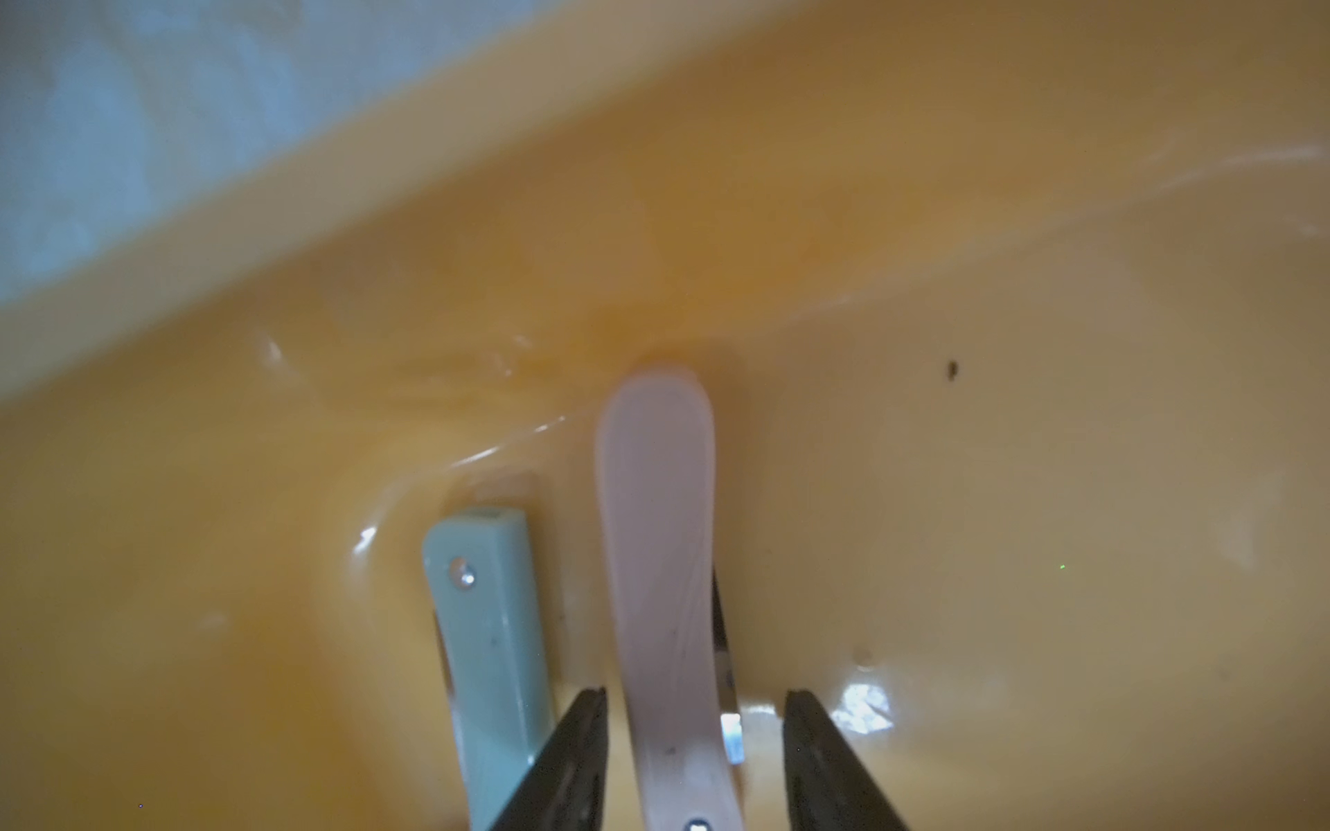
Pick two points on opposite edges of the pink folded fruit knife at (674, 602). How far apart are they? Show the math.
Real size ≈ 1.9 cm
Edges: (611, 607), (711, 600)
Size in pixels = √((711 - 611)² + (607 - 600)²) = 100 px
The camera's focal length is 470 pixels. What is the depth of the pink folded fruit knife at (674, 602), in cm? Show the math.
Depth = focal length × real size / size in pixels = 470 × 1.9 / 100 = 8.9 cm
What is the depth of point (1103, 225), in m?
0.08
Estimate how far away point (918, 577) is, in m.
0.09
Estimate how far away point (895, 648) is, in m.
0.09
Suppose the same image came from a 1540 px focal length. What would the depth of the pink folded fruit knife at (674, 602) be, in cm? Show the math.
Depth = focal length × real size / size in pixels = 1540 × 1.9 / 100 = 29.3 cm
